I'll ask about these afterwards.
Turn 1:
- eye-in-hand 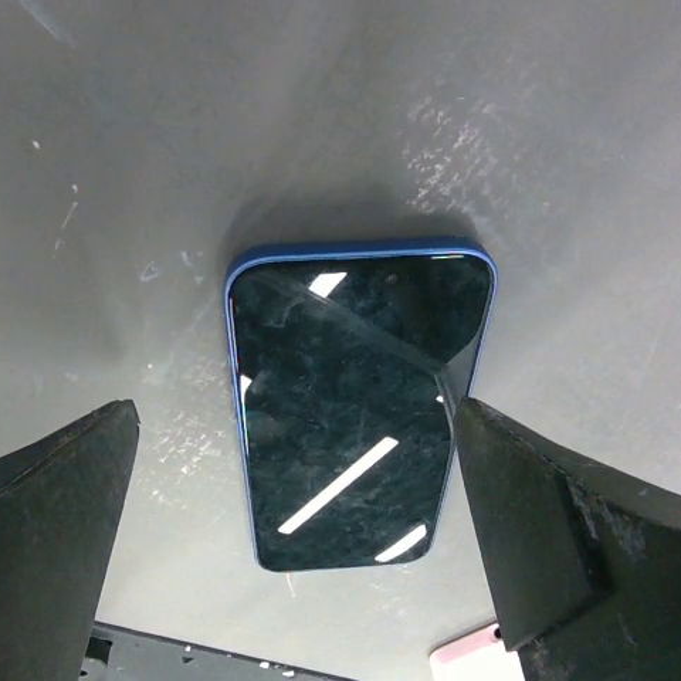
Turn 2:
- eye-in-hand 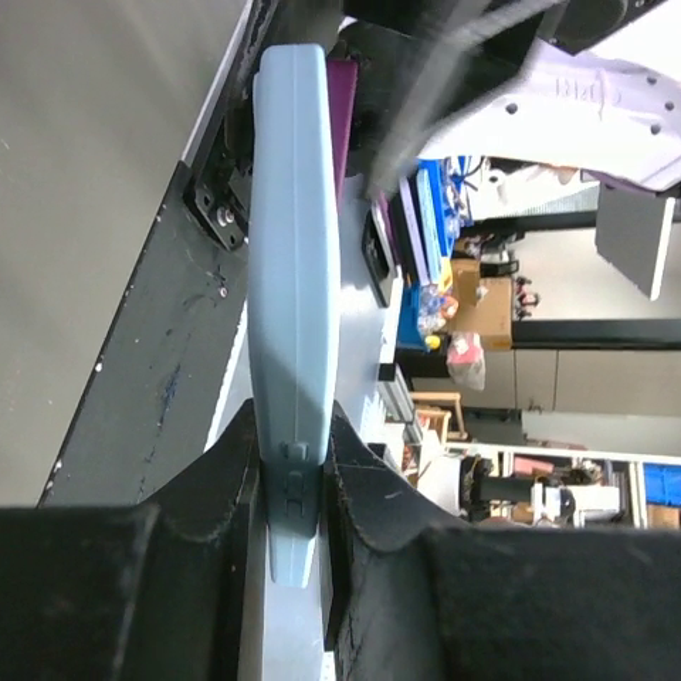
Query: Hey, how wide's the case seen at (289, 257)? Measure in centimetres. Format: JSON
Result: {"estimate_cm": 1.2}
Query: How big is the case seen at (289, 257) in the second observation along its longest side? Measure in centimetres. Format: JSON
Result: {"estimate_cm": 11.0}
